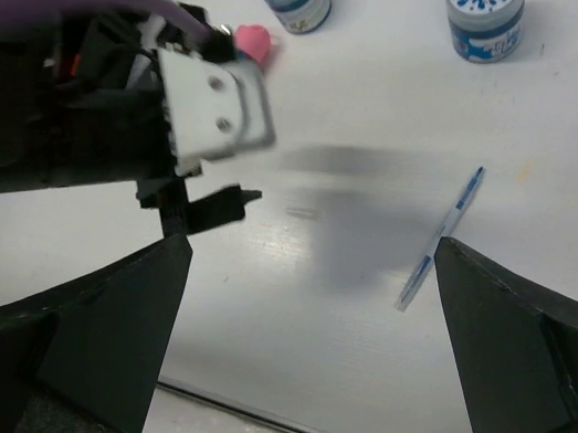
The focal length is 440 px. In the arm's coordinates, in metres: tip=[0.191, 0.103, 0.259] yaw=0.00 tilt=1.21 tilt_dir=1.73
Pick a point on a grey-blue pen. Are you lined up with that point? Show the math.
Grey-blue pen: at (423, 263)
Going straight down, the gripper lands at: (433, 296)
Error right in the image ≈ -0.007 m
Error up in the image ≈ 0.028 m
Image right, in the arm's axes = (cos(yaw), sin(yaw)) = (cos(0.00), sin(0.00)) = (1.000, 0.000)
Image up, in the arm's axes = (-sin(yaw), cos(yaw)) = (0.000, 1.000)
Move = error right × image right + error up × image up = -0.007 × (1.000, 0.000) + 0.028 × (0.000, 1.000) = (-0.007, 0.028) m
Goal = tip + move = (0.191, 0.103) + (-0.007, 0.028) = (0.184, 0.131) m
Distance to move = √((-0.007)² + 0.028²) = 0.029 m
Lined up (within 0.02 m)? 0.029 ≥ 0.02, so no
